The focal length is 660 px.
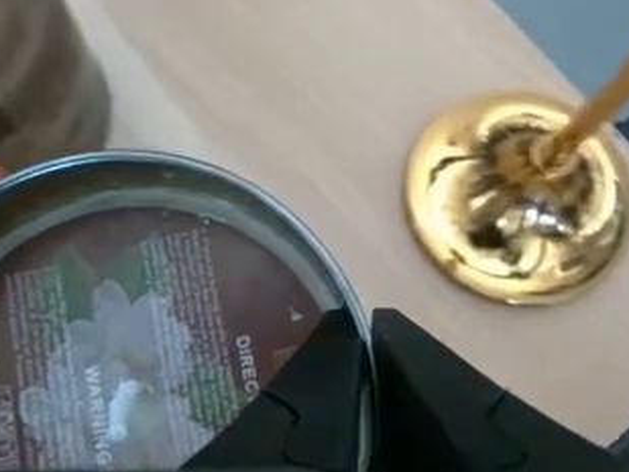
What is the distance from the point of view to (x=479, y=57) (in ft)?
1.234

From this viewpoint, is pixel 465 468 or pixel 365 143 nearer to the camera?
pixel 465 468

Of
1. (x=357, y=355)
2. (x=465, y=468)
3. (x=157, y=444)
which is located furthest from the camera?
(x=157, y=444)

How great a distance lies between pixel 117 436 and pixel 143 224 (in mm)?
41

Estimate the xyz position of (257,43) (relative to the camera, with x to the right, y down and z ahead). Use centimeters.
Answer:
(-3.3, -10.9, 37.2)

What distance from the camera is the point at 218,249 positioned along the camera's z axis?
0.427 ft

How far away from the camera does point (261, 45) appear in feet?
1.219

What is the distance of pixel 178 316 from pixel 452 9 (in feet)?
1.039

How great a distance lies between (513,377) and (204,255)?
0.773 ft

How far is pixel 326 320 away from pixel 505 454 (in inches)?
1.65

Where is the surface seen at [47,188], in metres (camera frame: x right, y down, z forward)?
(-0.053, -0.009, 0.128)

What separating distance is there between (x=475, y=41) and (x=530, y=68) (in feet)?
0.113

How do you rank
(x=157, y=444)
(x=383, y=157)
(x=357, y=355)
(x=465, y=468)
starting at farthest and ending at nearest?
(x=383, y=157), (x=157, y=444), (x=357, y=355), (x=465, y=468)

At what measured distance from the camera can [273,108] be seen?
0.360m

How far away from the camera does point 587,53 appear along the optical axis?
1.388 m

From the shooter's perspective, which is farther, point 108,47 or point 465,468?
point 108,47

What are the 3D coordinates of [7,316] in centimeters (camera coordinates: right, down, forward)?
(-6.1, 1.6, 12.8)

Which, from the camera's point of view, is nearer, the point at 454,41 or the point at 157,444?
the point at 157,444

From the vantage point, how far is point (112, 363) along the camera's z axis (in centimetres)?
12.5

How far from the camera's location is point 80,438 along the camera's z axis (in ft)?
0.399

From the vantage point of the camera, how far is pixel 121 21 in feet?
1.218

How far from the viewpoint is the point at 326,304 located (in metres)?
0.127

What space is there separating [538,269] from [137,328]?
23.1 centimetres
